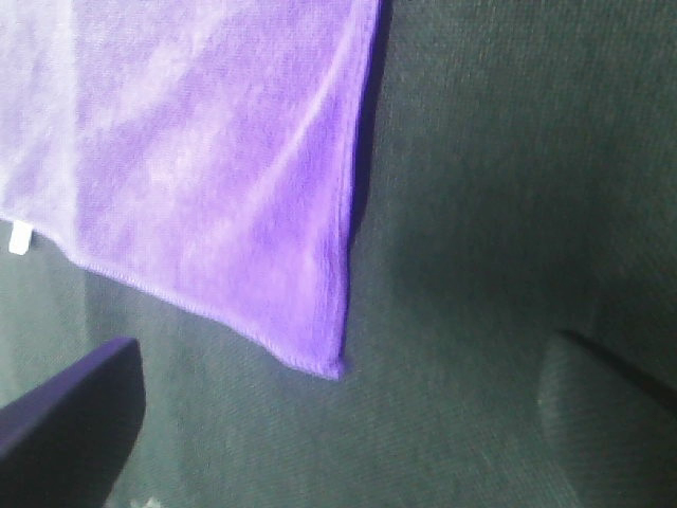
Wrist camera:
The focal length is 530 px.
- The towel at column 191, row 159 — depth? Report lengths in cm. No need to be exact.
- 23 cm
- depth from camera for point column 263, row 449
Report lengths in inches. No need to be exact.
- 9 in
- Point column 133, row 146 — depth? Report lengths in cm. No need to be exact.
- 25 cm
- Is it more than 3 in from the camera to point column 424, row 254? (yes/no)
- yes
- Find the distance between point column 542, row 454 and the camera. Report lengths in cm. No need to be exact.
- 15 cm
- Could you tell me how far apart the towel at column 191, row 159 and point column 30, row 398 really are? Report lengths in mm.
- 149 mm
